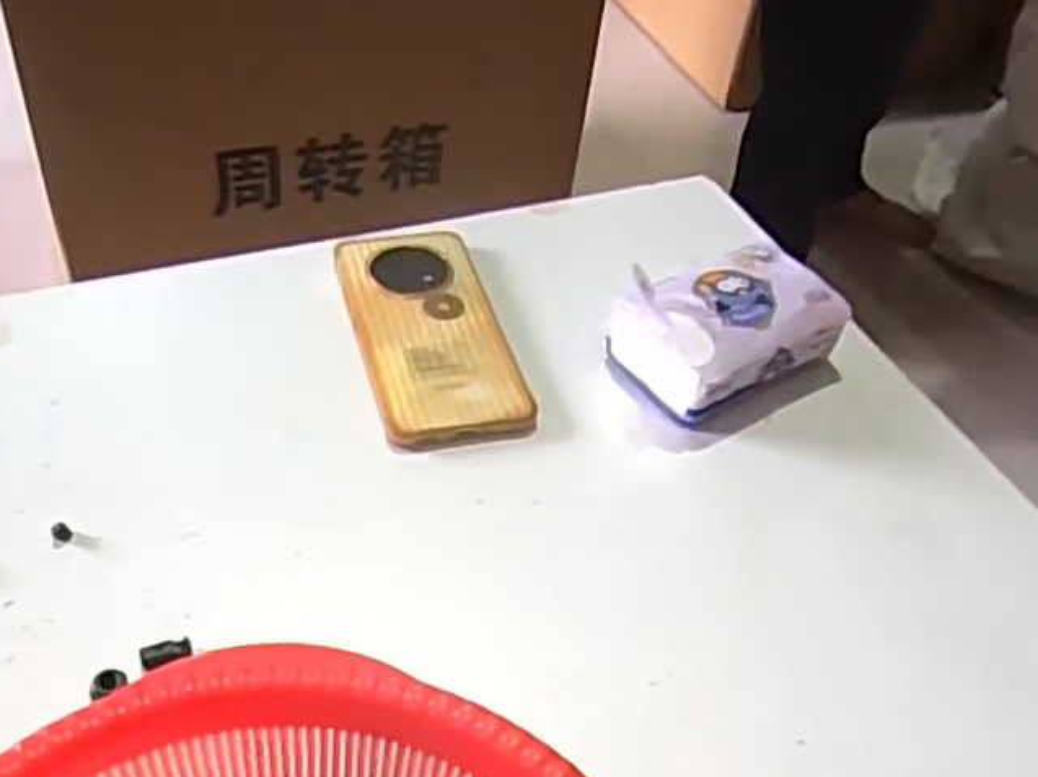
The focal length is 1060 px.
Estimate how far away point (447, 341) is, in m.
0.57
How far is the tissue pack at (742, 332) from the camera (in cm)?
56.2
